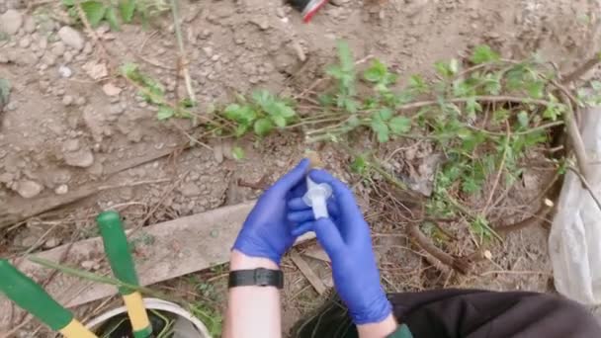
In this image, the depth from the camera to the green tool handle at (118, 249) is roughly 1062 millimeters.
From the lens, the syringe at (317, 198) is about 1042 millimeters away.
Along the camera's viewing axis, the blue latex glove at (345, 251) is 1024 millimeters out.
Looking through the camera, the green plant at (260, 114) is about 1138 millimeters away.
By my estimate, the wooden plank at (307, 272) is 1308 millimeters from the camera.
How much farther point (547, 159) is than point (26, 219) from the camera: 241 millimeters.
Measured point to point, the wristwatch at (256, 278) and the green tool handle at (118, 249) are 173 millimeters apart.
